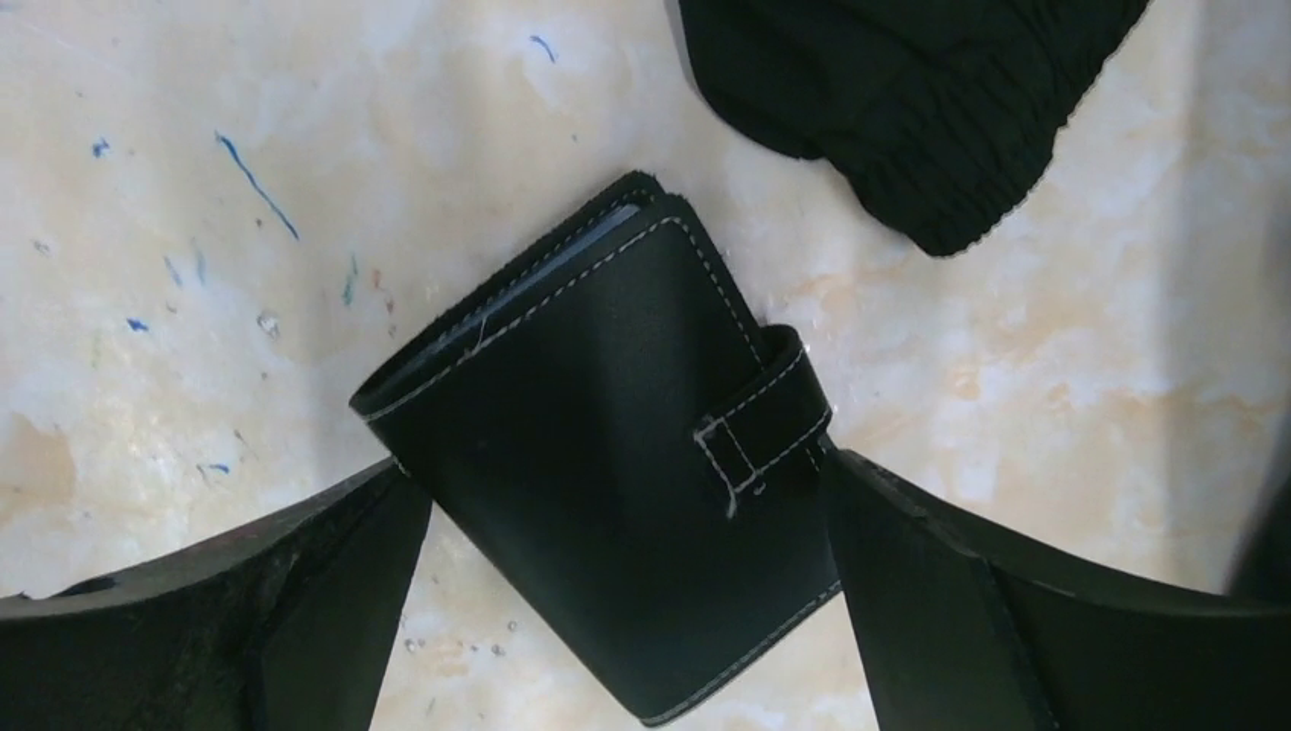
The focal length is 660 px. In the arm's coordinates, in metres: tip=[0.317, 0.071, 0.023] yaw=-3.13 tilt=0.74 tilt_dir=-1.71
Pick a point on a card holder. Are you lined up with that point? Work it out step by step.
Card holder: pixel (599, 411)
Spot straight below the gripper: (628, 460)
Offset right in the image ≈ -0.008 m
Offset up in the image ≈ 0.015 m
Image right, in the arm's axes = (cos(yaw), sin(yaw)) = (cos(-3.13), sin(-3.13)) = (-1.000, -0.012)
Image up, in the arm's axes = (-sin(yaw), cos(yaw)) = (0.012, -1.000)
Move = offset right * image right + offset up * image up = -0.008 * (-1.000, -0.012) + 0.015 * (0.012, -1.000) = (0.008, -0.015) m
Target = tip + move = (0.317, 0.071) + (0.008, -0.015) = (0.325, 0.056) m
Length of the move = sqrt(0.008^2 + (-0.015)^2) = 0.017 m
Lined up (within 0.02 m)? 0.017 < 0.02, so yes
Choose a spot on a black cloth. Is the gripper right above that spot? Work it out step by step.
Black cloth: pixel (921, 90)
Spot straight below the gripper: (628, 460)
Offset right in the image ≈ 0.054 m
Offset up in the image ≈ 0.077 m
Image right, in the arm's axes = (cos(yaw), sin(yaw)) = (cos(-3.13), sin(-3.13)) = (-1.000, -0.012)
Image up, in the arm's axes = (-sin(yaw), cos(yaw)) = (0.012, -1.000)
Move = offset right * image right + offset up * image up = 0.054 * (-1.000, -0.012) + 0.077 * (0.012, -1.000) = (-0.053, -0.078) m
Target = tip + move = (0.317, 0.071) + (-0.053, -0.078) = (0.264, -0.007) m
Length of the move = sqrt((-0.053)^2 + (-0.078)^2) = 0.094 m
Lined up (within 0.02 m)? 0.094 >= 0.02, so no
